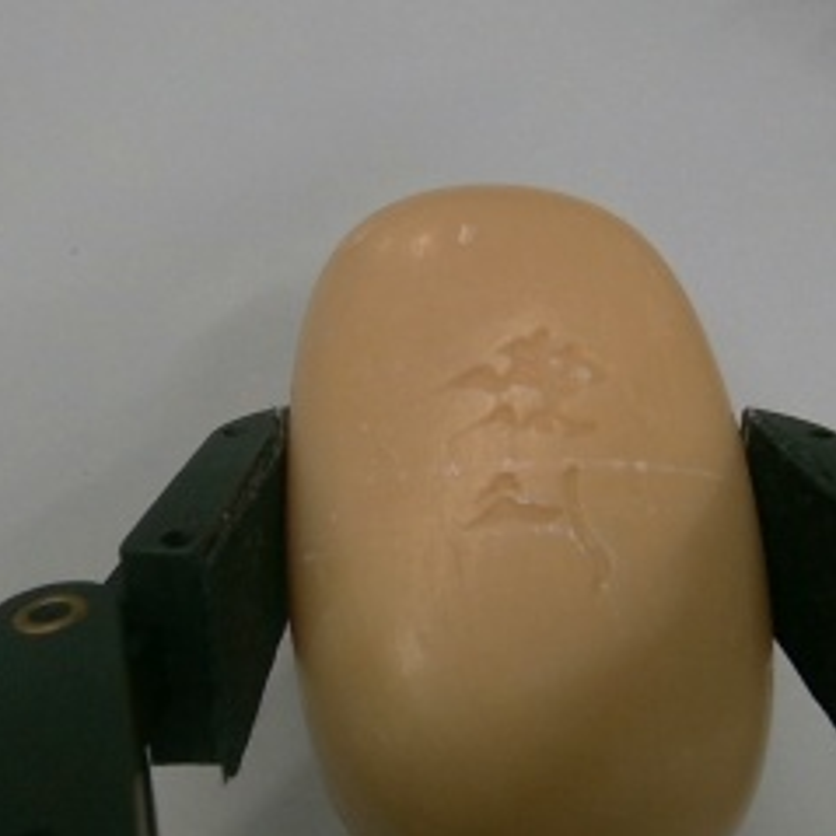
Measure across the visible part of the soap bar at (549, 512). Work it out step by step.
Real span ≈ 5.4 cm
Opposite edges: (288, 512), (753, 512)
Apparent span = 753 - 288 = 465 px
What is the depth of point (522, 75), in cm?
19.1
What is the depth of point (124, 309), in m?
0.154
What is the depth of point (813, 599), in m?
0.081
